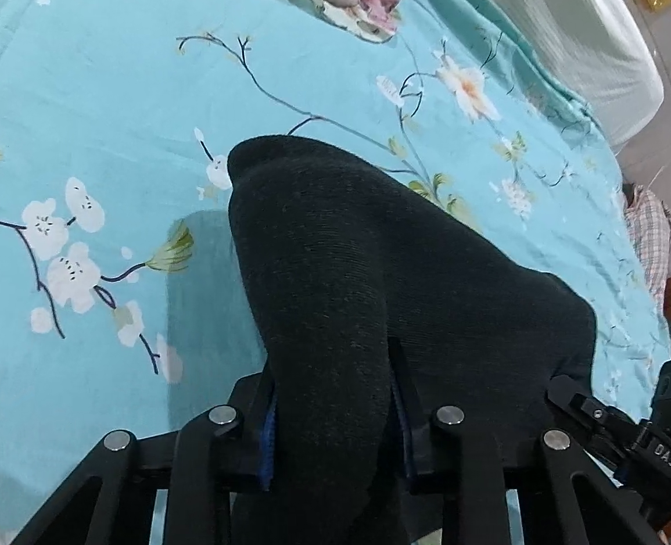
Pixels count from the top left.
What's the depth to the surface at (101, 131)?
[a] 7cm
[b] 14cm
[b]
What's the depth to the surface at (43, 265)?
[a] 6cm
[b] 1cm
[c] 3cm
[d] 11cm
[d]
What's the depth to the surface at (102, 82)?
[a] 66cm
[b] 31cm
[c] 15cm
[c]
